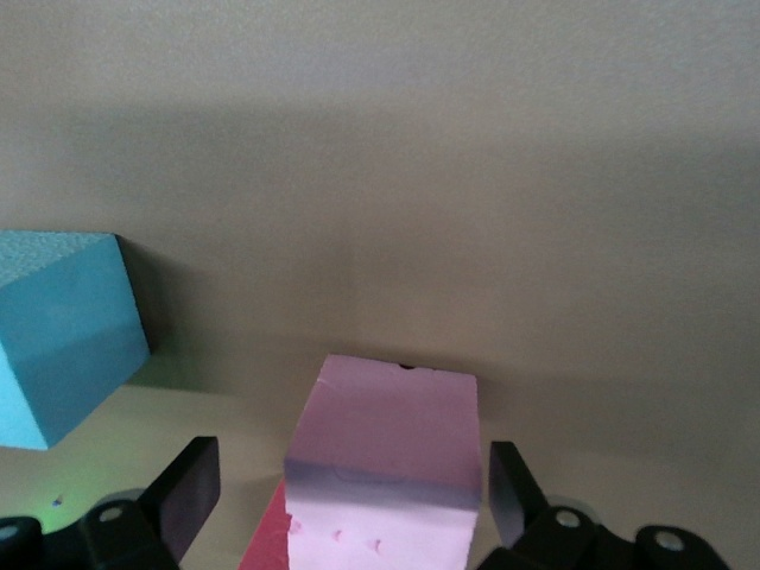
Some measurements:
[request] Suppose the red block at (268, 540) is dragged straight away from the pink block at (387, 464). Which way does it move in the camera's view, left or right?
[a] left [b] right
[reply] a
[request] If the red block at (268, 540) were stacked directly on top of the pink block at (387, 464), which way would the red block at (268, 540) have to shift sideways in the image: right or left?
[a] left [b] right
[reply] b
